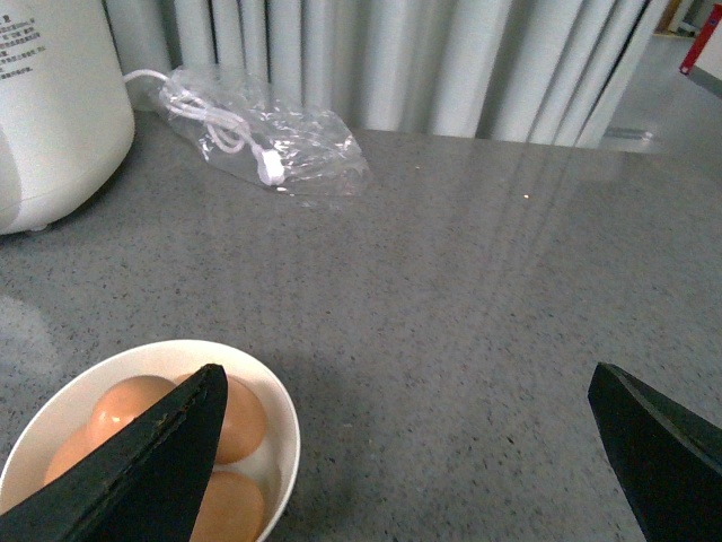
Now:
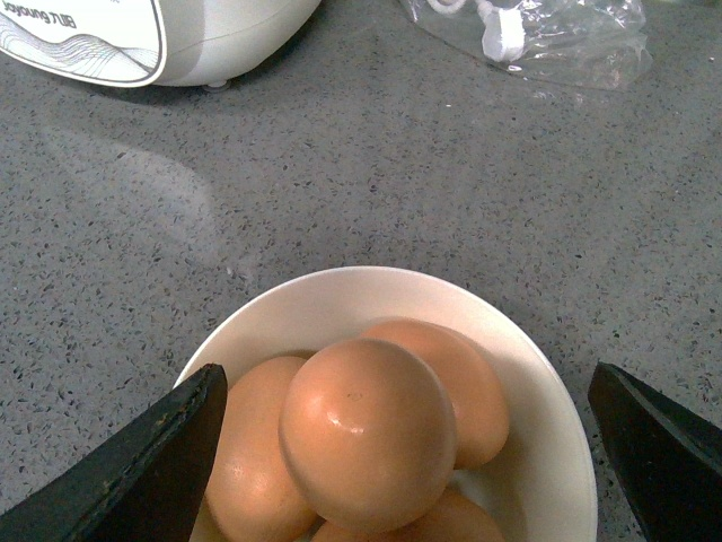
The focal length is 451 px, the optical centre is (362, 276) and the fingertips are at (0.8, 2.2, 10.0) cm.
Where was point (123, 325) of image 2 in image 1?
out of view
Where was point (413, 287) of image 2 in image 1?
[194, 351]
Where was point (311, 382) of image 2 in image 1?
[100, 407]
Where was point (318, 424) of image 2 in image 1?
[104, 427]
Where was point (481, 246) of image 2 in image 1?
[259, 318]
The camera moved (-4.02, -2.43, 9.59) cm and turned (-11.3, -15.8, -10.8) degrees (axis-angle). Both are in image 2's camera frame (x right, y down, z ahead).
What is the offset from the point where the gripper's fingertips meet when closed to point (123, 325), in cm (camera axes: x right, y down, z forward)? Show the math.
Match in image 1: out of view, so can't triangulate
Estimated depth: about 19.1 cm
Right of the camera = (x - centre x) * depth / focal length = (123 - 362) * 19.1 / 451 = -10.1 cm
Down from the camera = (y - centre y) * depth / focal length = (325 - 276) * 19.1 / 451 = 2.1 cm
Offset = (right, down, depth) - fingertips = (-10.1, 2.1, 19.1) - (0.8, 2.2, 10.0) = (-10.9, -0.1, 9.1) cm
Would closing now pinch that exact spot? no
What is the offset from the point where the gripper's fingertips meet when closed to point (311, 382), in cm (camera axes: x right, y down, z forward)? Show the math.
Match in image 1: (100, 407)
Lens distortion: small
Corrected for the turn = (100, 407) rotated by (11.3, 15.8, 10.8) degrees = (242, 272)
Disparity in y = 272 - 382 = -110 px
Pixels from centre = 272 - 276 = -4 px
Depth = (focal length * move down - pixels from centre * move ahead) / disparity = (451 * (-2.43) - (-4) * 9.59) / (-110) = (-1095.93 - (-38.36)) / (-110) = -1057.57 / (-110) = 9.6 cm
Right of the camera = (x - centre x) * depth / focal length = (311 - 362) * 9.6 / 451 = -1.1 cm
Down from the camera = (y - centre y) * depth / focal length = (382 - 276) * 9.6 / 451 = 2.3 cm
Offset = (right, down, depth) - fingertips = (-1.1, 2.3, 9.6) - (0.8, 2.2, 10.0) = (-1.9, 0.1, -0.4) cm
Would closing now pinch that exact spot? yes
